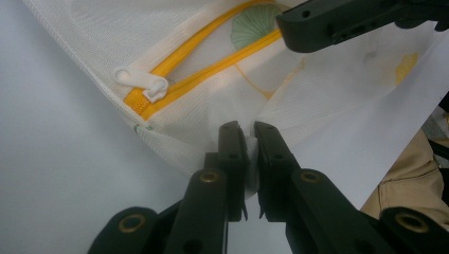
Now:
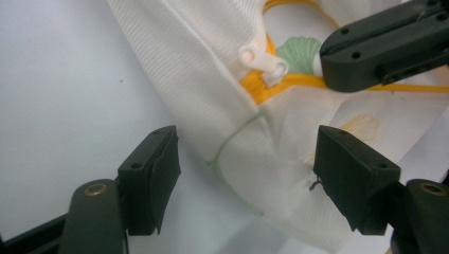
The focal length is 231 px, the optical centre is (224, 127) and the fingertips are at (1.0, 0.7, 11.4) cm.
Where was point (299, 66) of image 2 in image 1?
[259, 31]
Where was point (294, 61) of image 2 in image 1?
[254, 28]
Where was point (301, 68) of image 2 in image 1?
[261, 33]
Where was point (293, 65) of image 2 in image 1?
[253, 31]
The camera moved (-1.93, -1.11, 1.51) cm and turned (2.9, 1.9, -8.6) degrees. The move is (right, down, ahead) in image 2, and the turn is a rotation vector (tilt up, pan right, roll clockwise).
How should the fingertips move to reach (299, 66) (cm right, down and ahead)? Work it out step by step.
In image 1: (259, 31)
Lens distortion: small
With the camera's turn undone = (259, 31) rotated by (-2.9, -1.9, 8.6) degrees = (263, 50)
Disparity in x = 263 - 299 = -36 px
Pixels from centre = 263 - 224 = 39 px
Depth = (focal length * move right - pixels from centre * move ahead) / disparity = (231 * (-1.93) - 39 * 1.51) / (-36) = (-445.83 - 58.89) / (-36) = -504.72 / (-36) = 14.0 cm
Right of the camera = (x - centre x) * depth / focal length = (299 - 224) * 14.0 / 231 = 4.5 cm
Down from the camera = (y - centre y) * depth / focal length = (66 - 127) * 14.0 / 231 = -3.7 cm
From the fingertips = (right, down, depth) - fingertips = (4.5, -3.7, 14.0) - (1.0, 0.7, 11.4) = (3.5, -4.4, 2.6) cm
Between the fingers? no
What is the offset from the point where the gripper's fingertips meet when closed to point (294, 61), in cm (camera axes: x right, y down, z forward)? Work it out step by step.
In image 1: (254, 28)
Lens distortion: small
With the camera's turn undone = (254, 28) rotated by (-2.9, -1.9, 8.6) degrees = (259, 47)
Disparity in x = 259 - 294 = -35 px
Pixels from centre = 259 - 224 = 35 px
Depth = (focal length * move right - pixels from centre * move ahead) / disparity = (231 * (-1.93) - 35 * 1.51) / (-35) = (-445.83 - 52.85) / (-35) = -498.68 / (-35) = 14.2 cm
Right of the camera = (x - centre x) * depth / focal length = (294 - 224) * 14.2 / 231 = 4.3 cm
Down from the camera = (y - centre y) * depth / focal length = (61 - 127) * 14.2 / 231 = -4.1 cm
From the fingertips = (right, down, depth) - fingertips = (4.3, -4.1, 14.2) - (1.0, 0.7, 11.4) = (3.3, -4.8, 2.8) cm
Between the fingers? no
